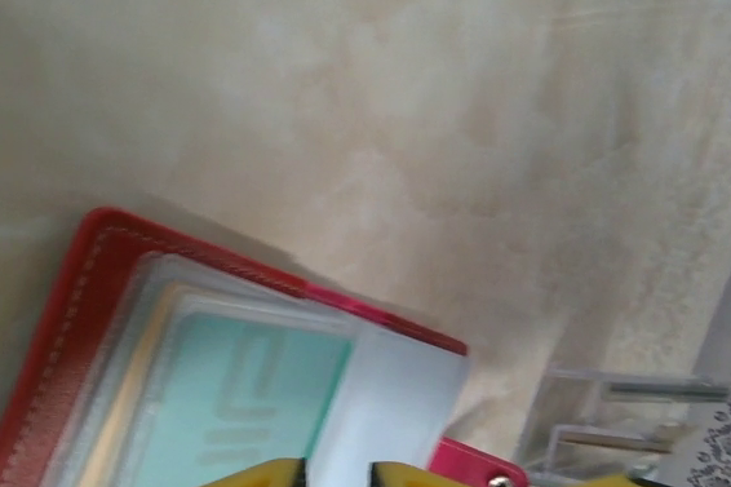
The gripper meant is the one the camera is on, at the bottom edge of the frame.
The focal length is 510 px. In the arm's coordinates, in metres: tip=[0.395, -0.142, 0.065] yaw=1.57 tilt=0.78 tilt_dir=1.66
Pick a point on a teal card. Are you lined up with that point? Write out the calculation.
Teal card: pixel (248, 397)
Going straight down, the gripper lands at: (221, 397)
Gap right in the image ≈ 0.008 m
Gap up in the image ≈ -0.003 m
Image right, in the arm's axes = (cos(yaw), sin(yaw)) = (cos(1.57), sin(1.57)) = (0.001, 1.000)
Image up, in the arm's axes = (-sin(yaw), cos(yaw)) = (-1.000, 0.001)
Move = gap right × image right + gap up × image up = 0.008 × (0.001, 1.000) + (-0.003) × (-1.000, 0.001) = (0.003, 0.008) m
Goal = tip + move = (0.395, -0.142) + (0.003, 0.008) = (0.398, -0.134) m
Distance to move = √(0.003² + 0.008²) = 0.009 m
Lined up (within 0.02 m)? 0.009 < 0.02, so yes
